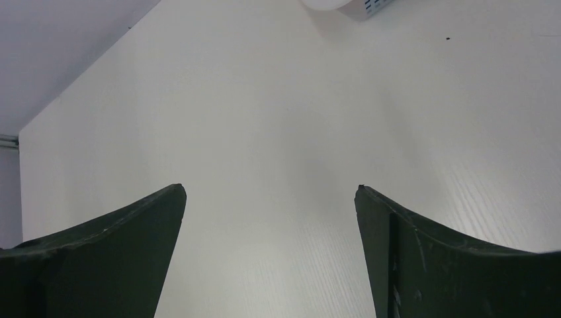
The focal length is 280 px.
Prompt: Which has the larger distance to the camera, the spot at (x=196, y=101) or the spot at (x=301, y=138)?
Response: the spot at (x=196, y=101)

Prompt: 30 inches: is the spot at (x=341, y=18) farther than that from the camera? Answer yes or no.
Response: no

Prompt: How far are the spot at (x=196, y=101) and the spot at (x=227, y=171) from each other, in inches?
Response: 5.5 inches

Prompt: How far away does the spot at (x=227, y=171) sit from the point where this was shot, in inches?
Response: 16.9 inches

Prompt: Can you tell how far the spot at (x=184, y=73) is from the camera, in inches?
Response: 19.7 inches

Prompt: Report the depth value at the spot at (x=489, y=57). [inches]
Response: 11.3 inches

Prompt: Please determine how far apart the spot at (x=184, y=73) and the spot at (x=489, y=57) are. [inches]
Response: 17.3 inches

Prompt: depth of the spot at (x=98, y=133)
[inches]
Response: 24.0 inches

